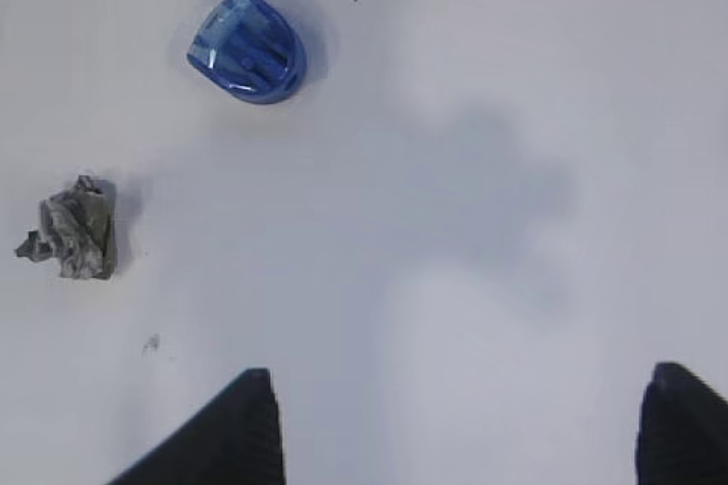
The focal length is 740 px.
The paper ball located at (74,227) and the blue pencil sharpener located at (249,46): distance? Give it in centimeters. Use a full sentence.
The distance of the paper ball located at (74,227) from the blue pencil sharpener located at (249,46) is about 9.3 centimeters.

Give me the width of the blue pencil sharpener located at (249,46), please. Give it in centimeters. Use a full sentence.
The physical width of the blue pencil sharpener located at (249,46) comes out to 4.2 centimeters.

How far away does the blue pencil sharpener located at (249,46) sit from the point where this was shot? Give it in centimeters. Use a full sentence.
The camera sees the blue pencil sharpener located at (249,46) at a depth of 28.1 centimeters.

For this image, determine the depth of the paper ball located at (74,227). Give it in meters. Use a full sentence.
Seen from the camera, the paper ball located at (74,227) lies at a depth of 0.275 meters.

